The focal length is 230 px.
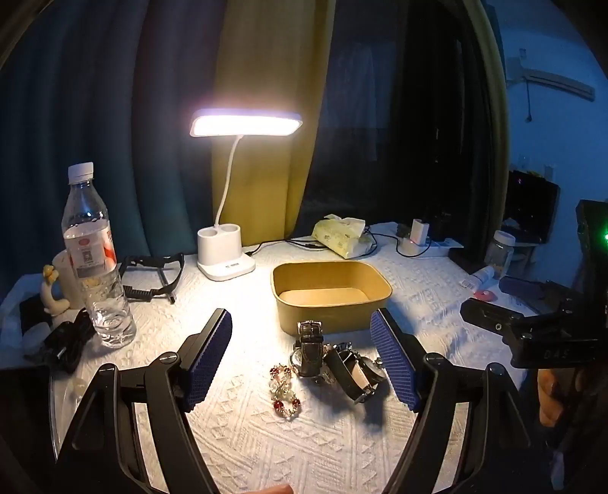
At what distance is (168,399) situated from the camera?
0.051 meters

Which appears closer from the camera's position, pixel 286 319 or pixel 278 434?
pixel 278 434

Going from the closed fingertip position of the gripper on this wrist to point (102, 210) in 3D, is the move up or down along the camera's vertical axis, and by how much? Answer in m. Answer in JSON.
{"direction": "up", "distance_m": 0.075}

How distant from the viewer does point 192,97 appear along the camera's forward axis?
13.98 inches

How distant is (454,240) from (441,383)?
26.85 inches

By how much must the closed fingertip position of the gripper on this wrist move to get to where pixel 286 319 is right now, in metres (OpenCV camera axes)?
(-0.019, 0.054, 0.153)

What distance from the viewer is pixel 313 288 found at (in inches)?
15.31

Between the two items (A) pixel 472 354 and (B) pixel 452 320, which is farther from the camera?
(B) pixel 452 320

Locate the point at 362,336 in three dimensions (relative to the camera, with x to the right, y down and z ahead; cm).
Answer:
(8.3, 12.1, 29.8)

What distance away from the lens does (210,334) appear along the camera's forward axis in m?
0.088

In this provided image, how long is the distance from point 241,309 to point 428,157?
1082 mm

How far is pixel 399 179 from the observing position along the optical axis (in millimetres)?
923

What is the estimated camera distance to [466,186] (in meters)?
0.881

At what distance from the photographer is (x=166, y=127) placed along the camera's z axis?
0.343m

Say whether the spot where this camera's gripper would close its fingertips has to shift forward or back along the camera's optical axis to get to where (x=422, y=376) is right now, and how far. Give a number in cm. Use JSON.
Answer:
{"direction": "back", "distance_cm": 6.6}

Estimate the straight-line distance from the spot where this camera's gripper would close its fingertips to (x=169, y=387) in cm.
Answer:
8.6

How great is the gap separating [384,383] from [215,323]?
220mm

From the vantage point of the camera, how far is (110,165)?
0.308 meters

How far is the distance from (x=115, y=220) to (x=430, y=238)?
0.764 meters

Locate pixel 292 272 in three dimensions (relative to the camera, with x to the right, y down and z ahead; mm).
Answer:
(-15, 39, 373)

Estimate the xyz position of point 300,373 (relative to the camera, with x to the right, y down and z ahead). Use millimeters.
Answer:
(-2, 133, 223)

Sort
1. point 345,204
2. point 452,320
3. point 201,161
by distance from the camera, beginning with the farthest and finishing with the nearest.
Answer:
point 345,204 → point 201,161 → point 452,320

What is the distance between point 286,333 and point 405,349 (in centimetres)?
23.9

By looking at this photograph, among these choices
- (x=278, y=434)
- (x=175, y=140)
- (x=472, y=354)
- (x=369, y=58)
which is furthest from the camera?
(x=369, y=58)

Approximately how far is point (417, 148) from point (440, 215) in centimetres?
63.3

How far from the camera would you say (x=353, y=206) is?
77.0 cm
